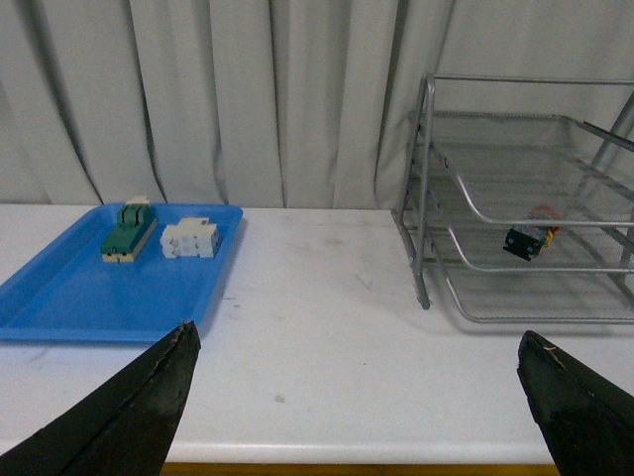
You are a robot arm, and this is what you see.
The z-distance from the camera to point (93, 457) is 6.2 centimetres.
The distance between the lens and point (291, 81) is 61.3 centimetres.
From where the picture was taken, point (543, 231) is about 45.9 centimetres away.
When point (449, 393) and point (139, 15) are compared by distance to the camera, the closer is point (449, 393).
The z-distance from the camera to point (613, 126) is 63.8 centimetres.
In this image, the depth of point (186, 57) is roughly 59.2 centimetres.
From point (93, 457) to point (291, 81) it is 62.0 centimetres.
